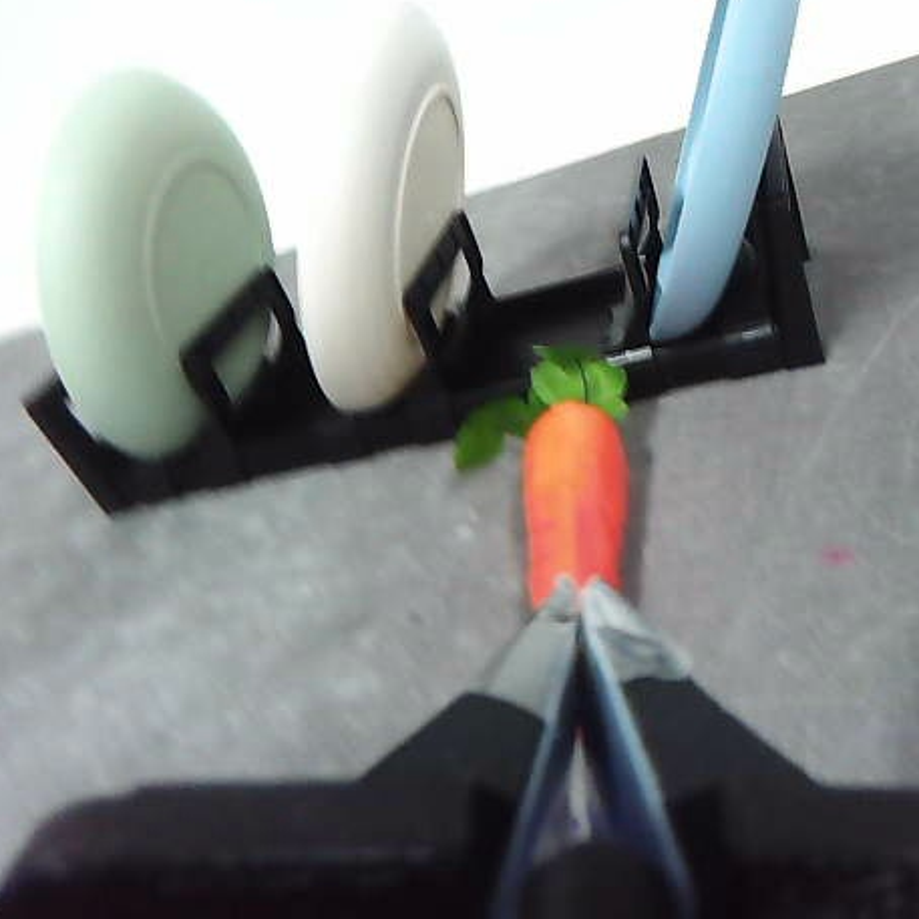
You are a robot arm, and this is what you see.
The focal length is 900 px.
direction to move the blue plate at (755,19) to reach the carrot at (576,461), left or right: left
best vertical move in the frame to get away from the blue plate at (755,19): down
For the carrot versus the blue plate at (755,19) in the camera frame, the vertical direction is down.
